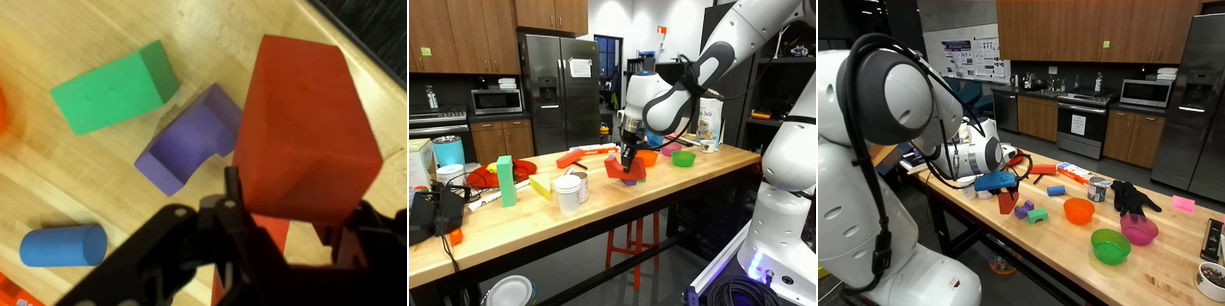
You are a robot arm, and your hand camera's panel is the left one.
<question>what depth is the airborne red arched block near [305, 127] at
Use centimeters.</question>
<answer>about 10.1 centimeters</answer>
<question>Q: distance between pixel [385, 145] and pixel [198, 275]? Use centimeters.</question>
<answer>about 22.2 centimeters</answer>
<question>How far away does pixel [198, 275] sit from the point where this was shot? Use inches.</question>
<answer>about 13.5 inches</answer>
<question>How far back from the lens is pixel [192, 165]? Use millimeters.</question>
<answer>about 237 millimeters</answer>
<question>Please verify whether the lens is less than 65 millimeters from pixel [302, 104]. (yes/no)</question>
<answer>no</answer>
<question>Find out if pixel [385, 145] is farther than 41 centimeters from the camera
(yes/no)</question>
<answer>no</answer>
